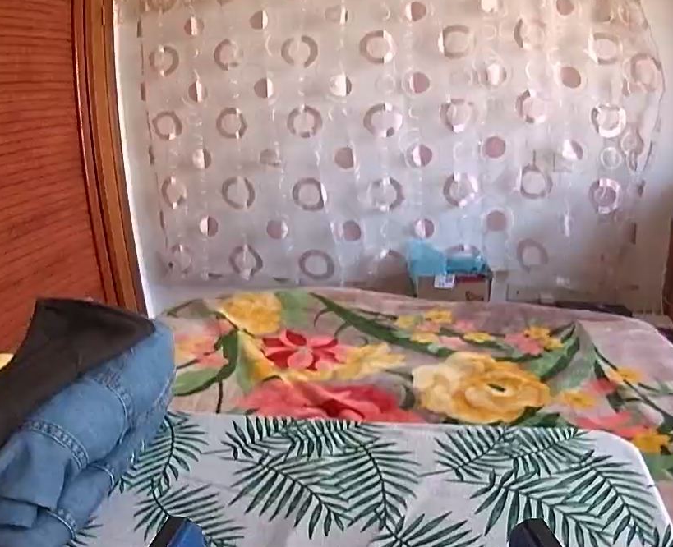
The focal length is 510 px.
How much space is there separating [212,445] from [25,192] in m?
0.875

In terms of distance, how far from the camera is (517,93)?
1.860 metres

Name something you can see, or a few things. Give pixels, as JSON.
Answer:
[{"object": "dark soft garment", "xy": [48, 369]}]

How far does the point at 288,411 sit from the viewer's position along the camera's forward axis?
1001mm

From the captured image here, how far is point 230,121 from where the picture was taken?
210.0 centimetres

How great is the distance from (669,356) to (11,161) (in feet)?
5.521

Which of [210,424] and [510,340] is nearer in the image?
[210,424]

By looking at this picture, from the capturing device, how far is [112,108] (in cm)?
209.1

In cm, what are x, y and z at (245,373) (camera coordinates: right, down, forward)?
(-21.1, 22.5, 114.0)

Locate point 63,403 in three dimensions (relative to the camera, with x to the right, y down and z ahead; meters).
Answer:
(-0.223, 0.094, 0.360)

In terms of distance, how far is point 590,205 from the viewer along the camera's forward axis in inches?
74.44

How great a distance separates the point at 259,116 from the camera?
2.078m

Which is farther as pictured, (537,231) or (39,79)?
(537,231)

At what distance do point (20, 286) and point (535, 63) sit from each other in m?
1.896

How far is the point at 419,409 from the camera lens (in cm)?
99.7

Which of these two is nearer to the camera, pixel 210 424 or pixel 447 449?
pixel 447 449

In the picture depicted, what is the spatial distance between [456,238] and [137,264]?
4.876 ft

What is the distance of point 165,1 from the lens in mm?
1984
